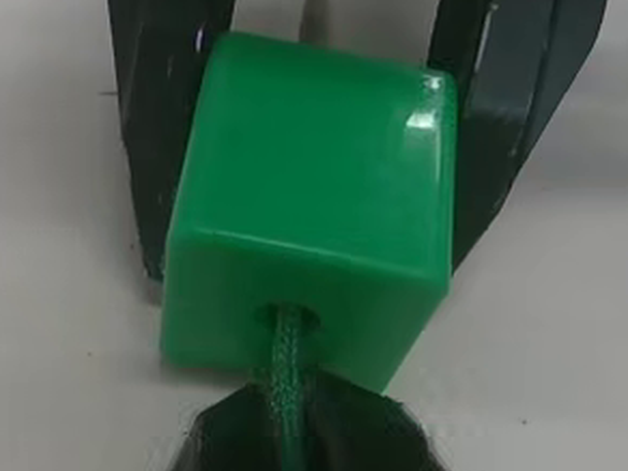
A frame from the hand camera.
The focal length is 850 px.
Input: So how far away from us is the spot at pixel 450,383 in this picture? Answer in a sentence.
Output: The distance from the camera to the spot at pixel 450,383 is 4.5 in.
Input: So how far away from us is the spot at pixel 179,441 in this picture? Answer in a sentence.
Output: The distance between the lens and the spot at pixel 179,441 is 4.0 in.
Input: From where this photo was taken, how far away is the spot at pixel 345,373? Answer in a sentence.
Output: From the lens, the spot at pixel 345,373 is about 4.0 in away.
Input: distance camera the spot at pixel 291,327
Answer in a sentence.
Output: The spot at pixel 291,327 lies at roughly 3.8 in from the camera.
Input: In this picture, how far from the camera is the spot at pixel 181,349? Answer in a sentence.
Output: From the lens, the spot at pixel 181,349 is about 4.0 in away.
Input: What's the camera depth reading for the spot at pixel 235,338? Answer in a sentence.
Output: Looking through the camera, the spot at pixel 235,338 is about 4.0 in away.
